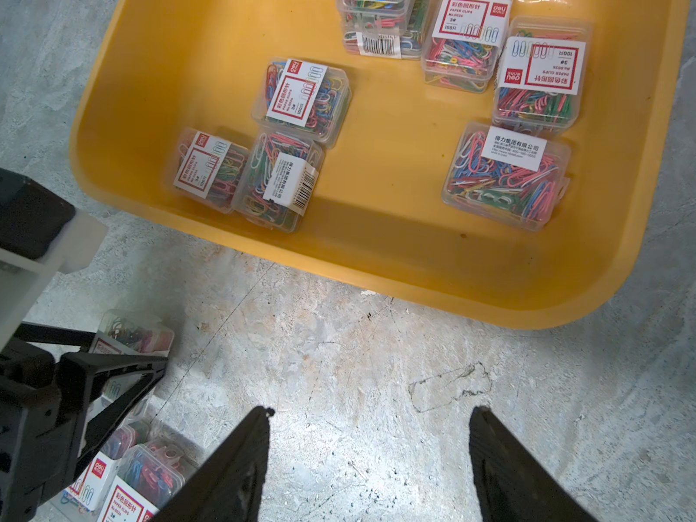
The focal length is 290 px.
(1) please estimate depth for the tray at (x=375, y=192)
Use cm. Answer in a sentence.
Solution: The tray at (x=375, y=192) has a depth from the camera of 23.0 centimetres.
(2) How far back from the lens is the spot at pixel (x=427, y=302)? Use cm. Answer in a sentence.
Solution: In camera coordinates, the spot at pixel (x=427, y=302) has a depth of 14.2 centimetres.
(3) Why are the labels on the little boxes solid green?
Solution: The labels aren't green; they're mostly white, several with red markings.
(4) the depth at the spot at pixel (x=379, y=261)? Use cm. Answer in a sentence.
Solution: The spot at pixel (x=379, y=261) sits 22.2 centimetres from the camera.
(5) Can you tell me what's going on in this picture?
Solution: Small clear boxes of colourful paper clips sit in a yellow tray and on a grey, worn surface, with black gripper parts showing at the left and bottom edges.
